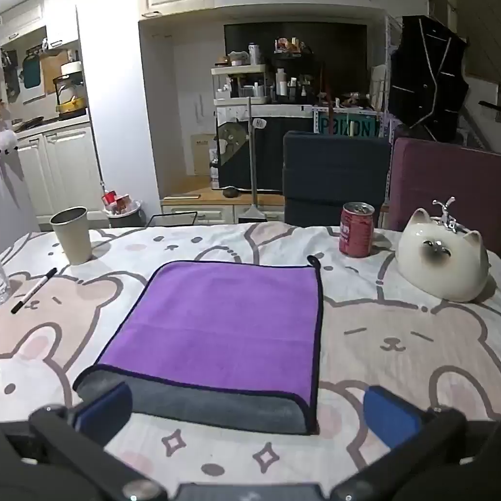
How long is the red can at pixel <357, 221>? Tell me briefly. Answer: 0.105 metres, roughly.
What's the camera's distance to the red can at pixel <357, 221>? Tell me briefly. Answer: Around 0.609 metres.
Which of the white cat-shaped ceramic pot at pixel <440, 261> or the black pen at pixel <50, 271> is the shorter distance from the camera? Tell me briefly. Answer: The white cat-shaped ceramic pot, by the look of it.
